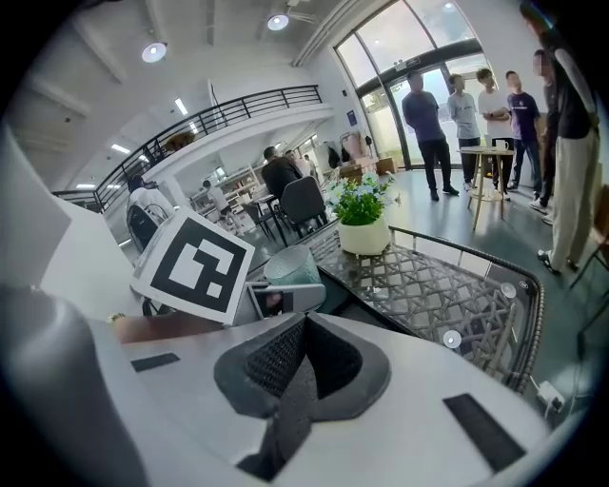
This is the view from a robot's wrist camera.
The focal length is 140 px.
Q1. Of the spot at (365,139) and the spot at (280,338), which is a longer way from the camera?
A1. spot at (365,139)

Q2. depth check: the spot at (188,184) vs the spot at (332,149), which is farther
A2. spot at (332,149)

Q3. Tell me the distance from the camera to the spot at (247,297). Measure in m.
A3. 0.11

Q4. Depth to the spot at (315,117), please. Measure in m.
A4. 3.60

